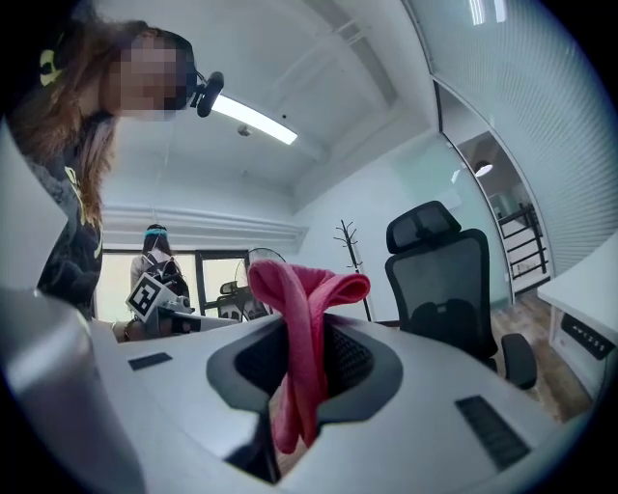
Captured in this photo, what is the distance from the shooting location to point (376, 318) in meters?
1.94

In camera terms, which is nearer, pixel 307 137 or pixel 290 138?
pixel 290 138

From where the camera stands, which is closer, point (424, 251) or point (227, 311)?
point (424, 251)

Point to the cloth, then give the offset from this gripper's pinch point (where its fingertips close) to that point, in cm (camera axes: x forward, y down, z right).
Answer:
(304, 327), offset (-3.2, -0.6, 0.4)

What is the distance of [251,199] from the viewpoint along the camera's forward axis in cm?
269.7

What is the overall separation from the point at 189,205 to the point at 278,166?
6.020 feet

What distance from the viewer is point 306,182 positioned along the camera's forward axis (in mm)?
3105

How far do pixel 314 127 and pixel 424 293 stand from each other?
111.56 inches

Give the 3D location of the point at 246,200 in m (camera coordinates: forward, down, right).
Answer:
(2.617, -0.828, -1.227)

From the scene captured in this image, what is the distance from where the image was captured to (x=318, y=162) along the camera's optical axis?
113.63 inches

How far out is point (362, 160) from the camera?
2.16 meters

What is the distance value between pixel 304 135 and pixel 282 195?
4.690 feet

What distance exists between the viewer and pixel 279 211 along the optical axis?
3103 mm

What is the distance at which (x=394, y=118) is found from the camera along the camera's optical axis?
1749 mm

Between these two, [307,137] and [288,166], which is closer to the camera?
[307,137]

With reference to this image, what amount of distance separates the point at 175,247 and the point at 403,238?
2.71 meters

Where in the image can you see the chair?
(450, 284)

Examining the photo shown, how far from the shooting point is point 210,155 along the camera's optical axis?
205.0 cm

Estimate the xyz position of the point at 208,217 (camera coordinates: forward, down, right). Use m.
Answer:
(1.766, -0.354, -1.422)
